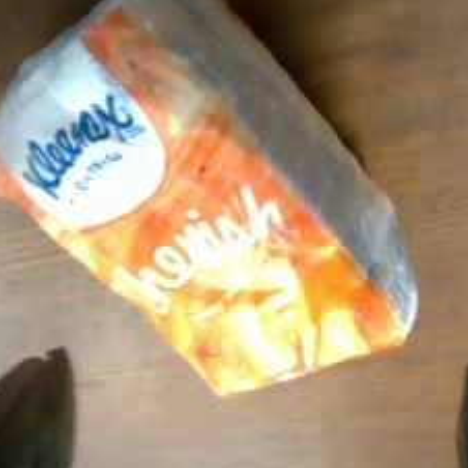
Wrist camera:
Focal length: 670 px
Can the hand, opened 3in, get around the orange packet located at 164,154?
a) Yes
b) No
a
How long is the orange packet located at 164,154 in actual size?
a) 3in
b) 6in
a
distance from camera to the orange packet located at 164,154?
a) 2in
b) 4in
b
